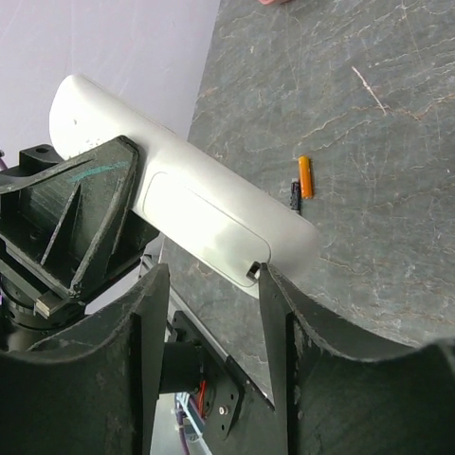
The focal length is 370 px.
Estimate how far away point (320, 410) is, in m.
0.064
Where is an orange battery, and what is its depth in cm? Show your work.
Pixel: (302, 161)
Endpoints: (303, 156), (307, 198)
Span in pixels = √((307 − 303)² + (198 − 156)²) = 42 px
Real span ≈ 4.3 cm
Distance from the camera = focal length × real span ÷ span in pixels = 370 × 4.3 ÷ 42 = 37.9 cm
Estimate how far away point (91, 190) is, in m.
0.169
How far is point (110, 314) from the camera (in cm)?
9.5
